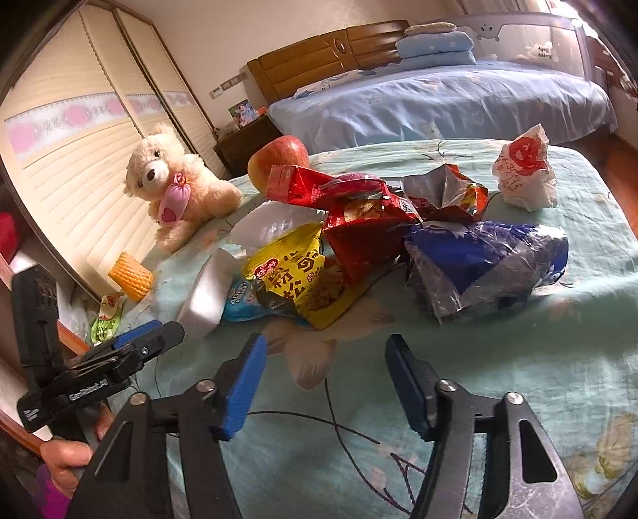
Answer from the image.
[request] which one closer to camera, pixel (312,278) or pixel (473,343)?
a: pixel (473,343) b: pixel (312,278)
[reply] a
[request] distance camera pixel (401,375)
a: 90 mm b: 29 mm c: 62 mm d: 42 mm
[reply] a
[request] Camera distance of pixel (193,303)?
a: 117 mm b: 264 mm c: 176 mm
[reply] c
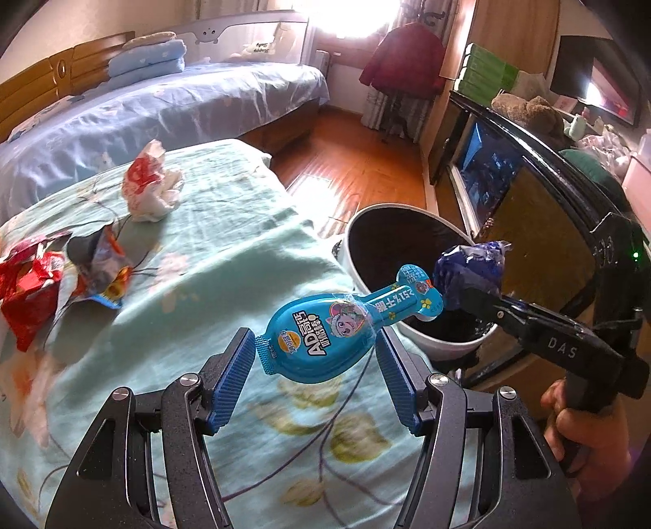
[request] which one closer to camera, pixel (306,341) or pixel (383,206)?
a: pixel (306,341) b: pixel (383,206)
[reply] a
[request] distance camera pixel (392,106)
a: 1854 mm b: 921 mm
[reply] a
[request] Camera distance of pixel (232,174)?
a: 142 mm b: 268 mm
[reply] b
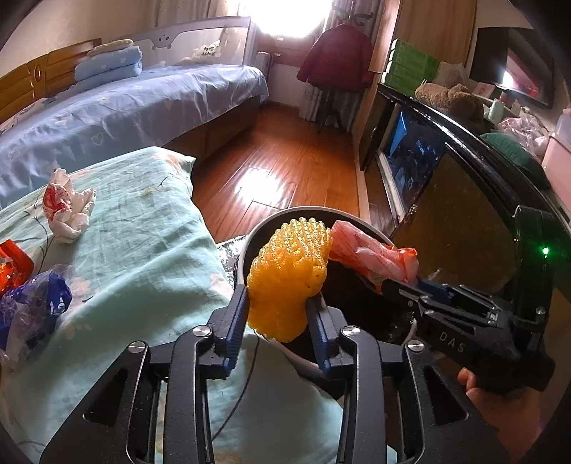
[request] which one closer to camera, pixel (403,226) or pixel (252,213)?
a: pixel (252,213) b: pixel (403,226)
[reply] b
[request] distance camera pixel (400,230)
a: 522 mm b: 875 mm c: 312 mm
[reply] a
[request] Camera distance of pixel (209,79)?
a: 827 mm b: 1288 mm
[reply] a
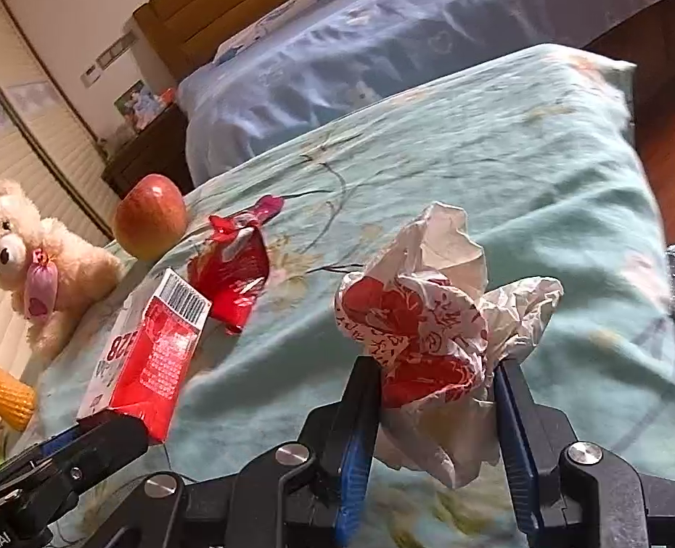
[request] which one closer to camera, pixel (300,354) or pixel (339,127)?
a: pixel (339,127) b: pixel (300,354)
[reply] b
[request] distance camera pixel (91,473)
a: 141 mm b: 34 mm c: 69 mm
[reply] a
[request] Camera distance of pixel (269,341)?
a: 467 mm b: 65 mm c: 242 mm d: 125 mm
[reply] c
